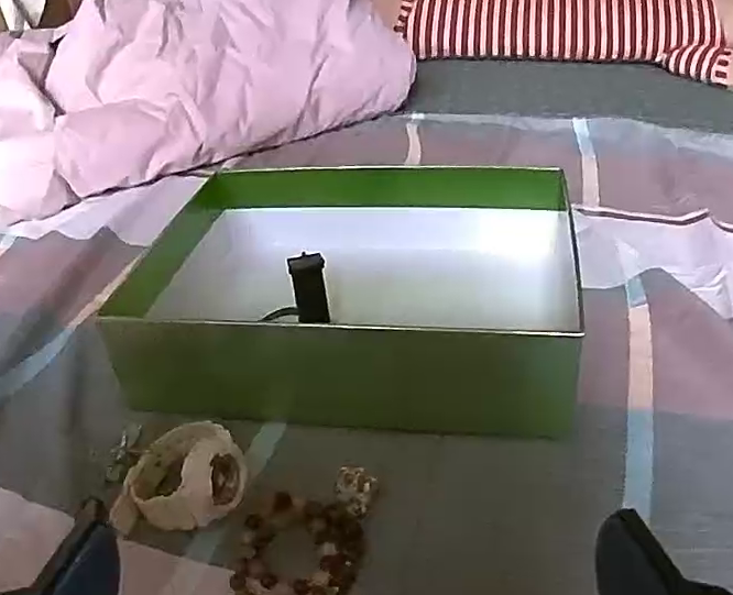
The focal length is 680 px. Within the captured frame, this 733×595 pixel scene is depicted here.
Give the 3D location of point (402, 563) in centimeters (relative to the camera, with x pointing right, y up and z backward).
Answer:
(1.7, -12.5, -30.1)

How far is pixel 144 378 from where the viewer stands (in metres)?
0.390

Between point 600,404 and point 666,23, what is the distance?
801 millimetres

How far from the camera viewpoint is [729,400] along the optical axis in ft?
1.173

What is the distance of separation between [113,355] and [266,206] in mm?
203

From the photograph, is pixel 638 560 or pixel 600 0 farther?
pixel 600 0

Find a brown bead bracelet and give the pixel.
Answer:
(302, 554)

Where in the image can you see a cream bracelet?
(186, 477)

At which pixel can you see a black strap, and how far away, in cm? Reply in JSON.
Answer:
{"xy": [309, 289], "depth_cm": 40.1}

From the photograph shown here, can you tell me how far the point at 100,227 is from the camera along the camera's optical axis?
625mm

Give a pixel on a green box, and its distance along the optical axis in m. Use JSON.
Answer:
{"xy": [351, 383], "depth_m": 0.359}

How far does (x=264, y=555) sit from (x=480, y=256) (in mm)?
292

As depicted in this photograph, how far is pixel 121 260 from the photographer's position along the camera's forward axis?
577mm

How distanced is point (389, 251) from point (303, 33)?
36.4 centimetres

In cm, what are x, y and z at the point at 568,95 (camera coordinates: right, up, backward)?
(27.3, 27.7, -86.4)

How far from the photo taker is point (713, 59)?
34.60 inches

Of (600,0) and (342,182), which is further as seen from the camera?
(600,0)

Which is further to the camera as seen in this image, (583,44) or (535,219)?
(583,44)

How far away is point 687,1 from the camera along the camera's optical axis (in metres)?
0.908

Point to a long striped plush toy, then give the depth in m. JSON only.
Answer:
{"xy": [637, 25], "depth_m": 0.937}

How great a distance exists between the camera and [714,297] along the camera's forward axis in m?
0.444

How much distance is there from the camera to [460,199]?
0.509 m

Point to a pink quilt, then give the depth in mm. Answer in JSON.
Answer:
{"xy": [175, 86], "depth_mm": 693}
